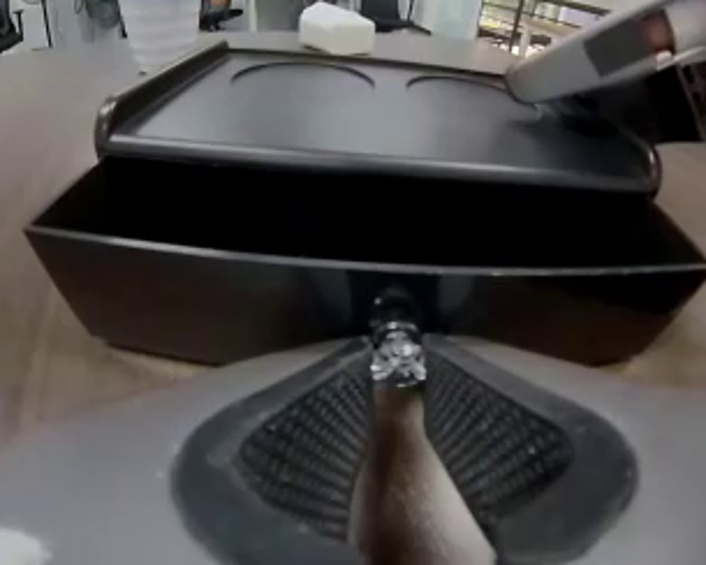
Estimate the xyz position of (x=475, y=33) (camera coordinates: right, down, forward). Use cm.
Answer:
(158.8, -313.2, 353.1)

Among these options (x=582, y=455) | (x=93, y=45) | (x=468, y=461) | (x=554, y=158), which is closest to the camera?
(x=582, y=455)

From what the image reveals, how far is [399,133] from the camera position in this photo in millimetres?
131

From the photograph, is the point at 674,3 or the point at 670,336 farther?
the point at 670,336

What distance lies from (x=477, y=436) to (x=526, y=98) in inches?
6.16

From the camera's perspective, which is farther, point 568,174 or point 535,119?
point 535,119

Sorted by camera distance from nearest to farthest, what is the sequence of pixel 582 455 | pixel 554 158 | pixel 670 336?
pixel 582 455 → pixel 554 158 → pixel 670 336

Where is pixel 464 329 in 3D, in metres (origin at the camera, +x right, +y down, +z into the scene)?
(0.039, 0.018, 0.124)

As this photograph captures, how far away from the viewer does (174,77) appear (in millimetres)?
148

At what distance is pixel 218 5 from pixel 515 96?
379.2 centimetres

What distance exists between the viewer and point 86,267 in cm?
12.0

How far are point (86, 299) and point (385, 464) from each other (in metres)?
0.128

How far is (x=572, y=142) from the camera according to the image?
0.136 m

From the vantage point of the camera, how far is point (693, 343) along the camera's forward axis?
142 millimetres

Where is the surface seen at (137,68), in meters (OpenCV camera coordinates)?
(-0.303, -0.267, 0.375)

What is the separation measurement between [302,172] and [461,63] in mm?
559

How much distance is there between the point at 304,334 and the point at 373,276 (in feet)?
0.122

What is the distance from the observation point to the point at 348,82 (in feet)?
0.569

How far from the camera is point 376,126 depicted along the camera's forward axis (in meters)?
0.135

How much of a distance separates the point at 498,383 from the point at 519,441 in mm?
15

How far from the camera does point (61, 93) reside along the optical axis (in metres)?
0.310

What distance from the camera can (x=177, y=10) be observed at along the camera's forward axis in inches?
12.21

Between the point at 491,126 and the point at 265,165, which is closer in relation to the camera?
the point at 265,165
